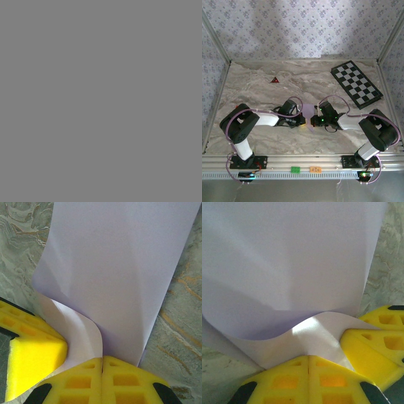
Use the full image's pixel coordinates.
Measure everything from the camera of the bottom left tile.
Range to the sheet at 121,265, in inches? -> Estimated at 3.6 in.
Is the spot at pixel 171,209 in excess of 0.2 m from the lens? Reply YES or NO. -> NO.
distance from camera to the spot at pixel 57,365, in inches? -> The spot at pixel 57,365 sits about 4.1 in away.
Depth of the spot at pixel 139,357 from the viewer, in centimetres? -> Looks like 8.5 cm.
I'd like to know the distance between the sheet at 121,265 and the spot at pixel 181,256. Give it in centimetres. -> Best guess: 3.1 cm.
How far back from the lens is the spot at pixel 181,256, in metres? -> It's about 0.075 m away.
